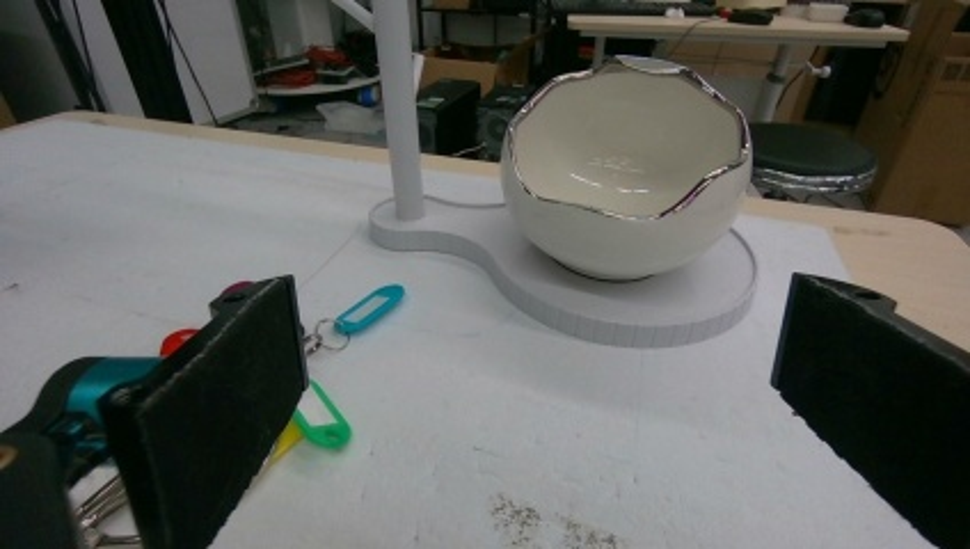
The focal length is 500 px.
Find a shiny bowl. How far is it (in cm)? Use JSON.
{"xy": [627, 142], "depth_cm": 31.0}
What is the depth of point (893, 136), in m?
1.658
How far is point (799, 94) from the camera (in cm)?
194.0
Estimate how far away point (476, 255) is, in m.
0.319
